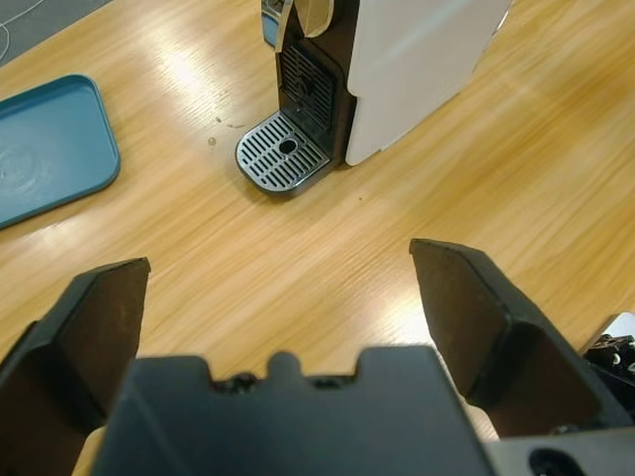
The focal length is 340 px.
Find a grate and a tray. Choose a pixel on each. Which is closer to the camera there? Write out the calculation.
Grate: at (277, 156), depth: about 34.6 cm
Tray: at (38, 150), depth: about 38.9 cm
Comparison: 34.6 < 38.9
Closer to the camera: grate
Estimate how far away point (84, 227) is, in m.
0.360
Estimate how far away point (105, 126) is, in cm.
39.3
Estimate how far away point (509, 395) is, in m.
0.081
